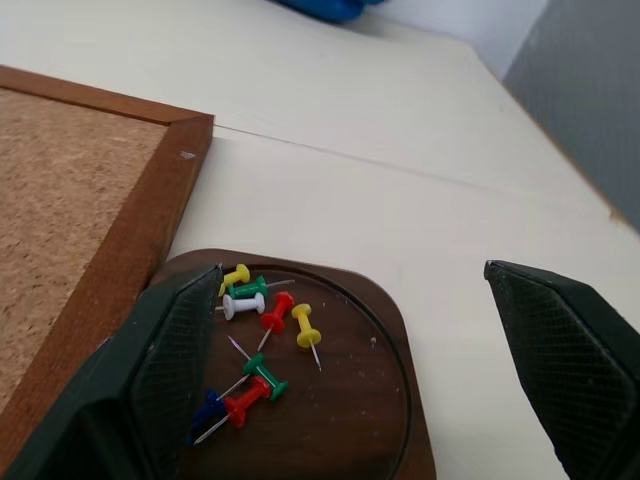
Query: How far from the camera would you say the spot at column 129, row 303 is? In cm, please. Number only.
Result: 11.8
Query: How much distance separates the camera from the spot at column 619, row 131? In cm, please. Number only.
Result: 43.7
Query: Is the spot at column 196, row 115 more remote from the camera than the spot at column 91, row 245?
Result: Yes
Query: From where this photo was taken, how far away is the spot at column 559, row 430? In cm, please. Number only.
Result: 7.2
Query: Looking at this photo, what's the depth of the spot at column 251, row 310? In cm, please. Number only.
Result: 13.6
